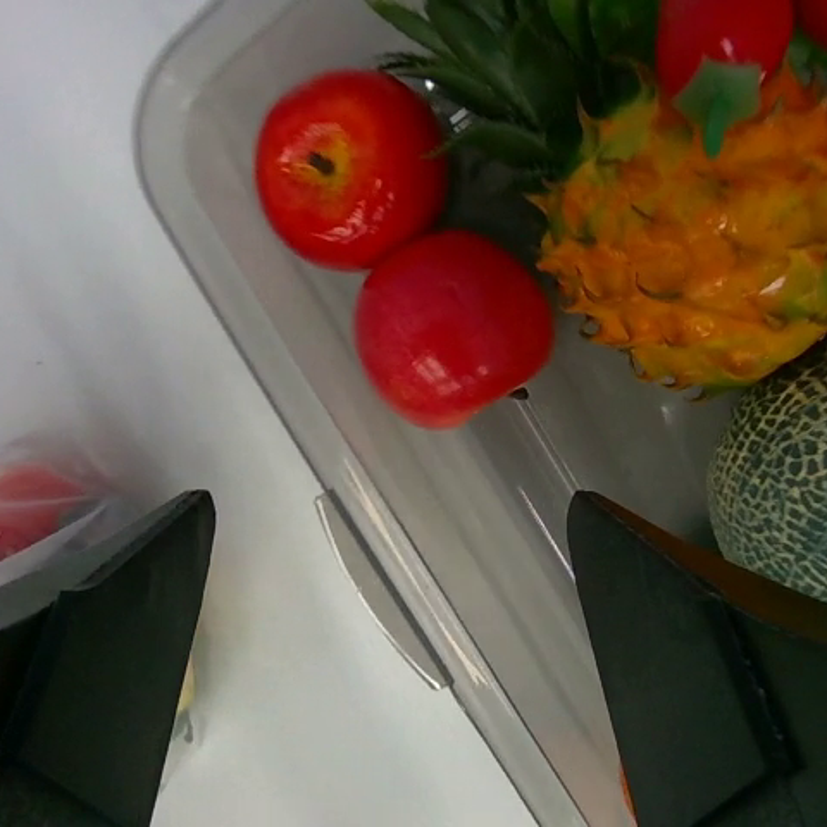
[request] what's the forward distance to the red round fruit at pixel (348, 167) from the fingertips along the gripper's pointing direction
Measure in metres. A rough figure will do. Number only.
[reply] 0.15
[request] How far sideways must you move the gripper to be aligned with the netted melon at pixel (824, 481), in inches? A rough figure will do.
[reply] right 5
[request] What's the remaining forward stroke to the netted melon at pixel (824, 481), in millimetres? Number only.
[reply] 30
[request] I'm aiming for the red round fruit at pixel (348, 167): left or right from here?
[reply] left
